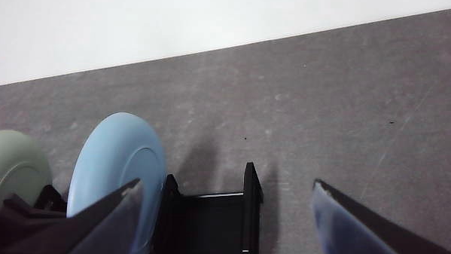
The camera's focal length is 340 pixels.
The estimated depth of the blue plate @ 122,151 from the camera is 0.323 m.
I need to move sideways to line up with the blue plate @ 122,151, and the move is 0.100 m to the left.
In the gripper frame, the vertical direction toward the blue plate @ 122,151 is down.
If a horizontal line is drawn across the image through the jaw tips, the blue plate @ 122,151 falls above it.
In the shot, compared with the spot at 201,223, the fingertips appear higher.
